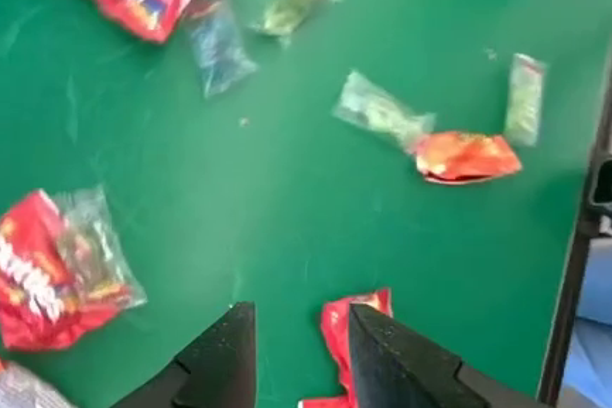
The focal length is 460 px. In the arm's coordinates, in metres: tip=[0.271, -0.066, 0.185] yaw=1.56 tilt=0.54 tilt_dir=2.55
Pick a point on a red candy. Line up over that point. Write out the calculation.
Red candy: at (37, 271)
Where the gripper would land: (187, 301)
Offset right in the image ≈ -0.085 m
Offset up in the image ≈ 0.017 m
Image right, in the arm's axes = (cos(yaw), sin(yaw)) = (cos(1.56), sin(1.56)) = (0.011, 1.000)
Image up, in the arm's axes = (-sin(yaw), cos(yaw)) = (-1.000, 0.011)
Move = offset right · image right + offset up · image up = -0.085 · (0.011, 1.000) + 0.017 · (-1.000, 0.011) = (-0.018, -0.085) m
Target = tip + move = (0.271, -0.066) + (-0.018, -0.085) = (0.253, -0.151) m
Distance to move = √((-0.018)² + (-0.085)²) = 0.087 m
Lined up to begin with (within 0.02 m)? 0.087 ≥ 0.02, so no
